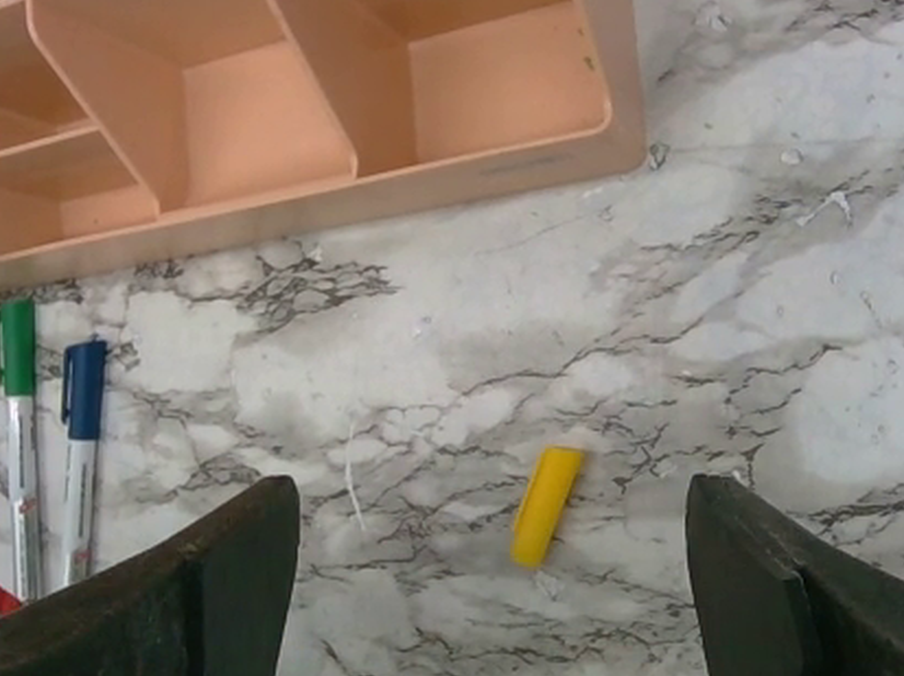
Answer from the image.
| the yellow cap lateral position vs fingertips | Right 1.4 cm. |
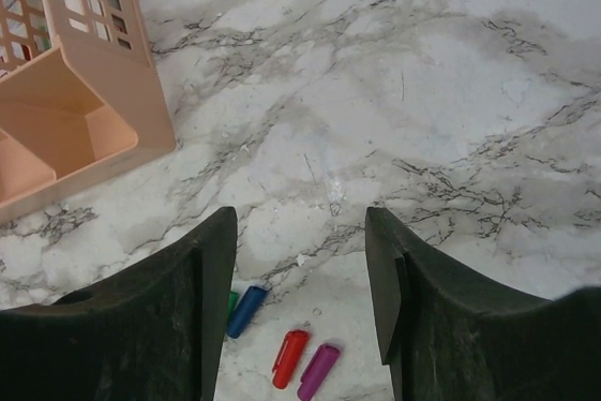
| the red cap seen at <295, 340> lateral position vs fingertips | Left 1.0 cm. |
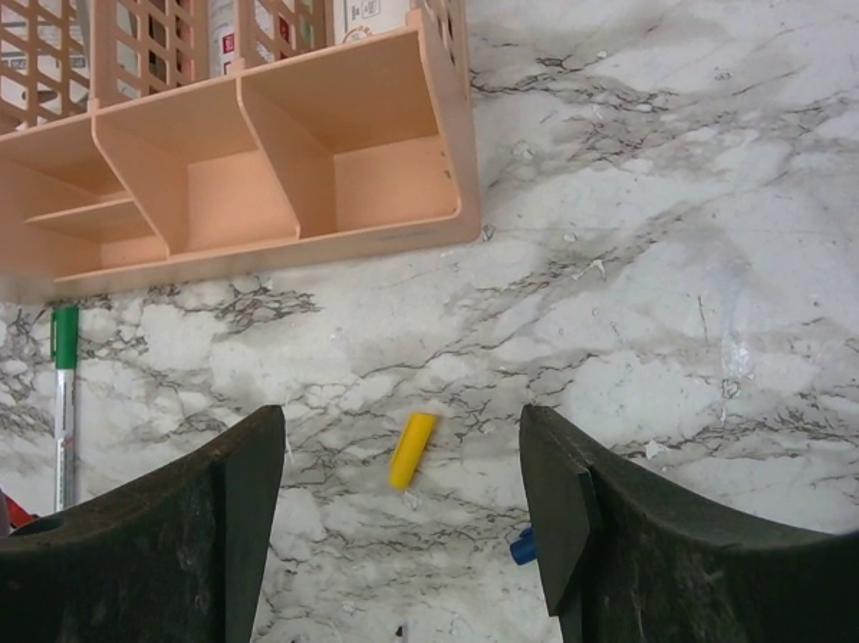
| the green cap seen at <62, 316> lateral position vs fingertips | Left 22.8 cm. |
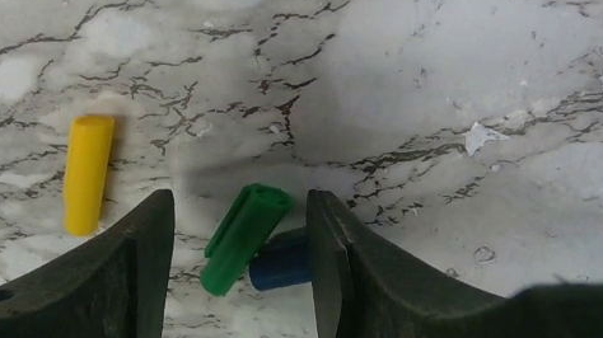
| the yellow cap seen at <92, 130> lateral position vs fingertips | Left 4.4 cm. |
